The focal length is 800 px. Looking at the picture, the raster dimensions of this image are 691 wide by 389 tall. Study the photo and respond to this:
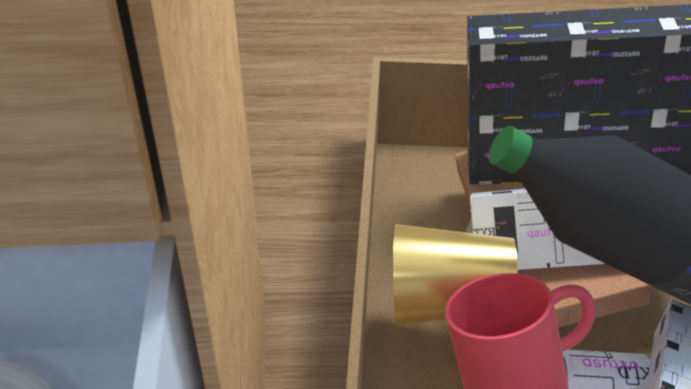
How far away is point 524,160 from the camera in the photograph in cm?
56.4

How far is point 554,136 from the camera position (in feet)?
2.538

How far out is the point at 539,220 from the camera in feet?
2.367

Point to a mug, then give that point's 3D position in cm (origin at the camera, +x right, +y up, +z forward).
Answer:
(509, 314), at (13.1, -9.6, 64.1)

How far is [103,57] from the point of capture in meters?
0.239

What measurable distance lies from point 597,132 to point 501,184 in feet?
0.356

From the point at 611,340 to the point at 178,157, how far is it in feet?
1.909

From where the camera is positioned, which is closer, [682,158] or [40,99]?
[40,99]

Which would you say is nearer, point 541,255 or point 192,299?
point 192,299

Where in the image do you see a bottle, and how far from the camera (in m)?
(608, 202), 0.554 m

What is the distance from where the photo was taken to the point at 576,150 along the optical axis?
0.567 metres

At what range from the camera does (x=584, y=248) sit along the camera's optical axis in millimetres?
584

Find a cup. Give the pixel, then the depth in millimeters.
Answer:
(442, 268), 665 millimeters

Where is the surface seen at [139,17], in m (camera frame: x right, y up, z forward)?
(-0.063, 0.054, 0.244)

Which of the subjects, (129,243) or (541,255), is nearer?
(129,243)

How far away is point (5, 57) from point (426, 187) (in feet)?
2.302

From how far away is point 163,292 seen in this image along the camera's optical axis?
12.53 inches

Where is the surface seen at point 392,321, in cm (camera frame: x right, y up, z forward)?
(4.5, -12.1, 76.9)

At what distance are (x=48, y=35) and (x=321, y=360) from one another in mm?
547

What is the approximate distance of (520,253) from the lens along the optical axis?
72.6 centimetres
